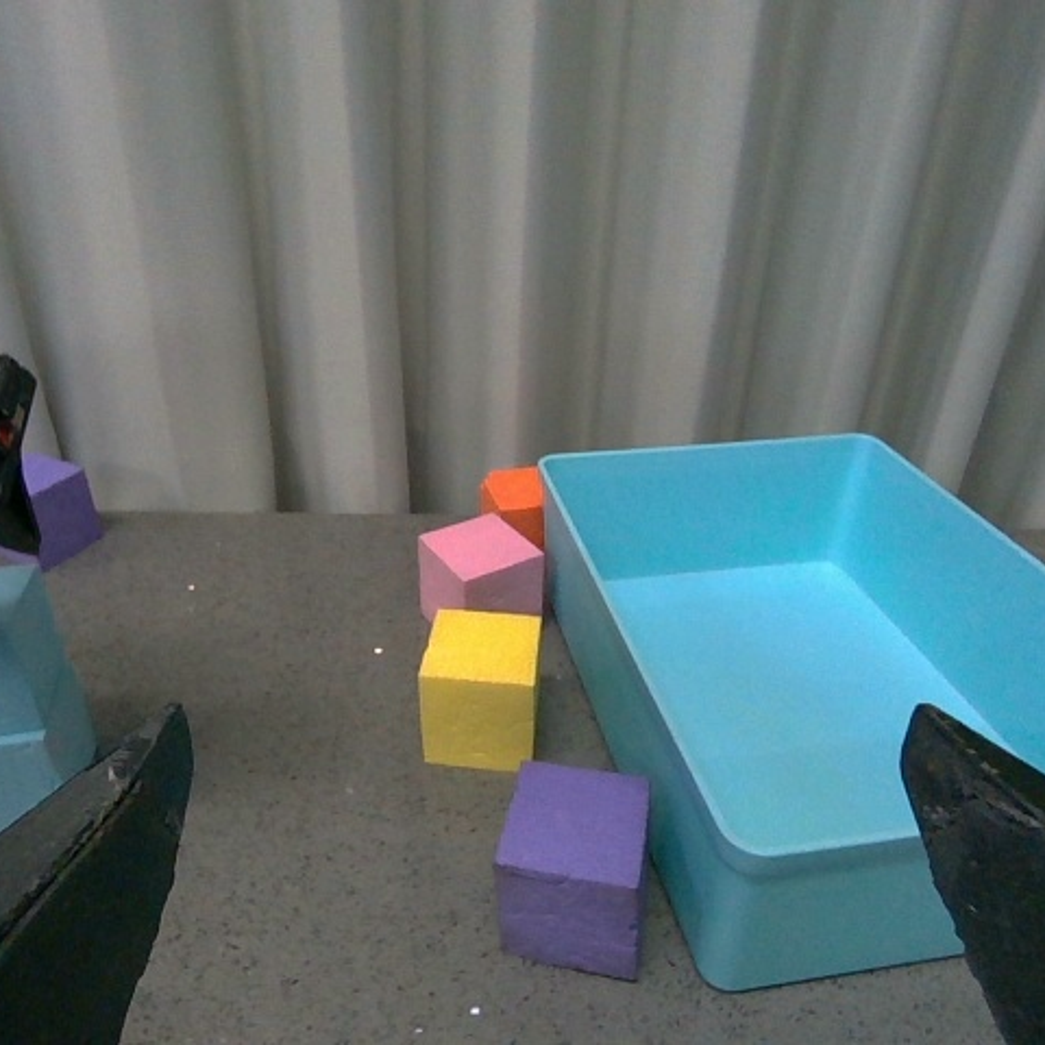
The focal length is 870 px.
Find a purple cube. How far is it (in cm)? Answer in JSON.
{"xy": [571, 854], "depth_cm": 34.2}
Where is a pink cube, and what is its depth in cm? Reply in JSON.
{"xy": [480, 564], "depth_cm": 52.4}
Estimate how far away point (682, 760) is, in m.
0.331
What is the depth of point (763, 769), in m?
0.461
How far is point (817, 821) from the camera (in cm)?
43.0
